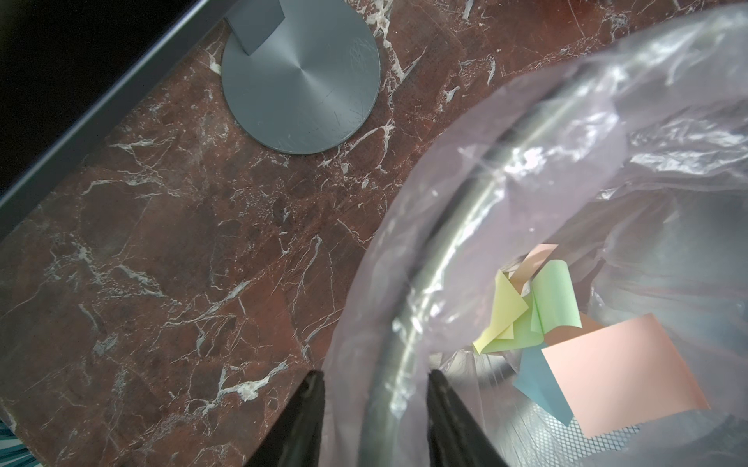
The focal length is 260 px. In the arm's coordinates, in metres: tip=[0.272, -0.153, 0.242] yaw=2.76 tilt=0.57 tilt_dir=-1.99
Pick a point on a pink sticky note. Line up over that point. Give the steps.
Pink sticky note: at (627, 381)
Going straight down, the gripper lands at: (373, 380)
Gap right in the image ≈ 0.165 m
Gap up in the image ≈ -0.034 m
Image right, in the arm's axes = (cos(yaw), sin(yaw)) = (cos(2.76), sin(2.76)) = (-0.928, 0.372)
Image up, in the arm's axes = (-sin(yaw), cos(yaw)) = (-0.372, -0.928)
Move = gap right * image right + gap up * image up = 0.165 * (-0.928, 0.372) + (-0.034) * (-0.372, -0.928) = (-0.140, 0.093) m
New position = tip + move = (0.272, -0.153) + (-0.140, 0.093) = (0.132, -0.060) m
Length of the move = sqrt((-0.140)^2 + 0.093^2) = 0.168 m
Lined up before moving (within 0.02 m)? 0.168 >= 0.02, so no
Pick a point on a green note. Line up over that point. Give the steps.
Green note: at (551, 286)
Going straight down, the gripper lands at: (373, 380)
Gap right in the image ≈ 0.152 m
Gap up in the image ≈ 0.020 m
Image right, in the arm's axes = (cos(yaw), sin(yaw)) = (cos(2.76), sin(2.76)) = (-0.928, 0.372)
Image up, in the arm's axes = (-sin(yaw), cos(yaw)) = (-0.372, -0.928)
Move = gap right * image right + gap up * image up = 0.152 * (-0.928, 0.372) + 0.020 * (-0.372, -0.928) = (-0.148, 0.038) m
New position = tip + move = (0.272, -0.153) + (-0.148, 0.038) = (0.124, -0.115) m
Length of the move = sqrt((-0.148)^2 + 0.038^2) = 0.153 m
Lined up before moving (within 0.02 m)? 0.153 >= 0.02, so no
